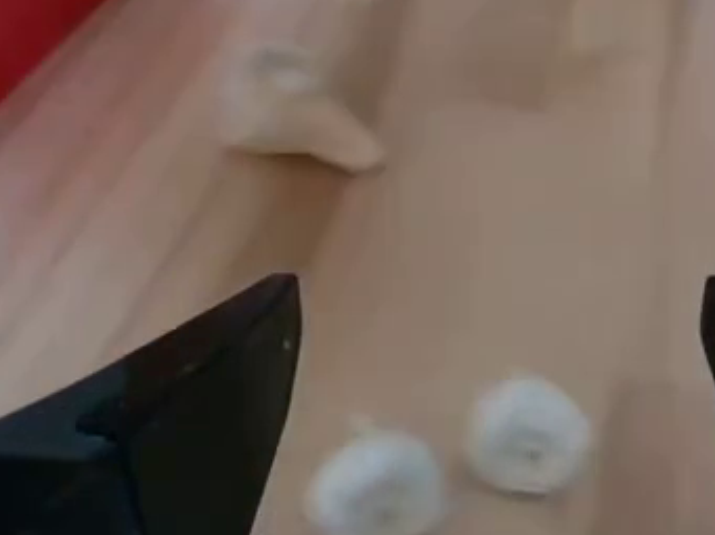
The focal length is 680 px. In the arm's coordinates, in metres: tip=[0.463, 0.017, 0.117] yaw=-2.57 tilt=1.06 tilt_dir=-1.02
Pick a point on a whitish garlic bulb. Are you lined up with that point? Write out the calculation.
Whitish garlic bulb: at (531, 435)
Going straight down, the gripper lands at: (476, 514)
Gap right in the picture ≈ 0.015 m
Gap up in the picture ≈ 0.018 m
Picture right, in the arm's axes = (cos(yaw), sin(yaw)) = (cos(-2.57), sin(-2.57)) = (-0.841, -0.541)
Picture up, in the arm's axes = (-sin(yaw), cos(yaw)) = (0.541, -0.841)
Move = gap right × picture right + gap up × picture up = 0.015 × (-0.841, -0.541) + 0.018 × (0.541, -0.841) = (-0.003, -0.023) m
Target = tip + move = (0.463, 0.017) + (-0.003, -0.023) = (0.460, -0.006) m
Length of the move = √((-0.003)² + (-0.023)²) = 0.023 m
Lined up (within 0.02 m)? 0.023 ≥ 0.02, so no
